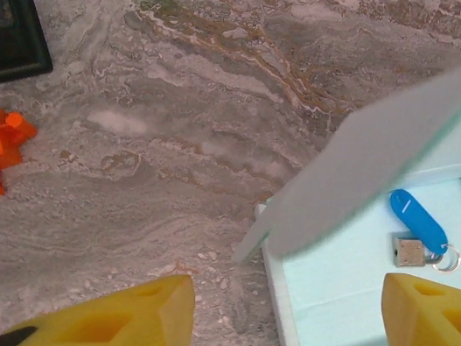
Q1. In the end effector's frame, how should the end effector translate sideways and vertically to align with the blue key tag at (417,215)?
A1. Move the gripper 3.2 inches right and 1.9 inches down.

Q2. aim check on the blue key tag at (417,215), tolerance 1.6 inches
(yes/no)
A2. no

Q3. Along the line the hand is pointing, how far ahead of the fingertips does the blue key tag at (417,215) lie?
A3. 4.4 inches along the approach axis.

